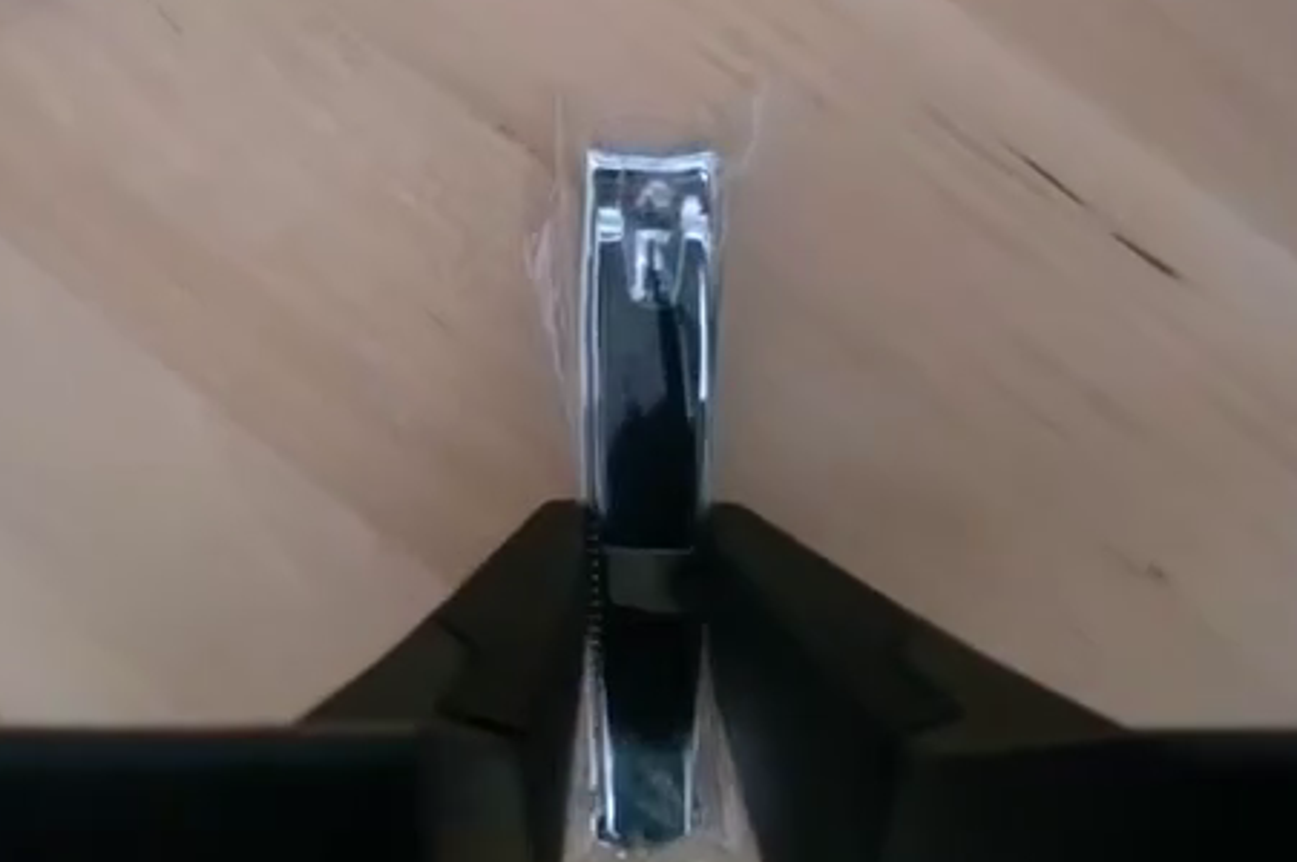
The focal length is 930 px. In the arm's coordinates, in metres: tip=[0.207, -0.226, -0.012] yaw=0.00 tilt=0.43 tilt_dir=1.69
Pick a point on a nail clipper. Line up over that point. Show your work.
Nail clipper: pixel (645, 484)
Going straight down, the gripper lands at: (645, 552)
Error right in the image ~ 0.000 m
Error up in the image ~ 0.008 m
Image right, in the arm's axes = (cos(yaw), sin(yaw)) = (cos(0.00), sin(0.00)) = (1.000, 0.000)
Image up, in the arm's axes = (-sin(yaw), cos(yaw)) = (0.000, 1.000)
Move = error right * image right + error up * image up = 0.000 * (1.000, 0.000) + 0.008 * (0.000, 1.000) = (0.000, 0.008) m
New position = tip + move = (0.207, -0.226) + (0.000, 0.008) = (0.207, -0.218) m
Length of the move = sqrt(0.000**2 + 0.008**2) = 0.008 m
Lined up already (within 0.02 m)? 0.008 < 0.02, so yes
